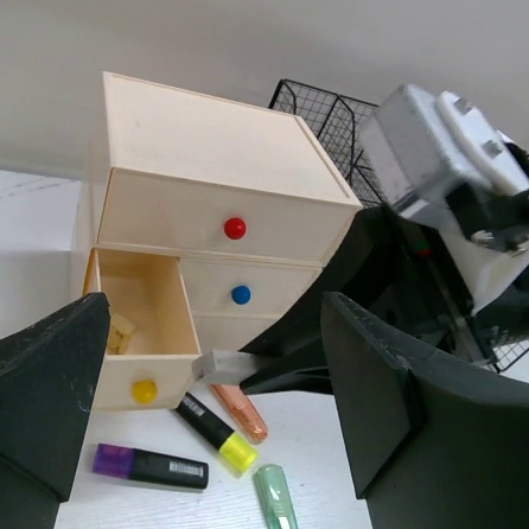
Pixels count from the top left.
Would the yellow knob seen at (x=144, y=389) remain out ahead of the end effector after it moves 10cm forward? no
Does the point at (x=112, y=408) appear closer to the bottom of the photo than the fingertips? yes
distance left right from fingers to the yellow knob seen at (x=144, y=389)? 5.8cm to the left
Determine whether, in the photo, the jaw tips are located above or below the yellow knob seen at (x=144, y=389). above
